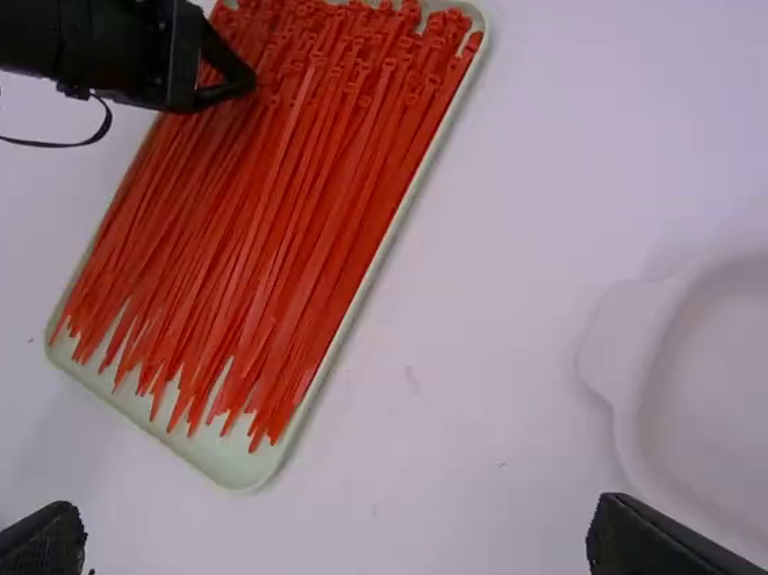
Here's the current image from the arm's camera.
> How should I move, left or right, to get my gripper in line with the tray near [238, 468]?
I'm going with left.
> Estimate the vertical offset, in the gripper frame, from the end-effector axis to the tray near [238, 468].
It's 16.6 centimeters down in the gripper's frame.
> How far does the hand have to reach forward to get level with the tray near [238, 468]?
21.3 centimeters ahead.
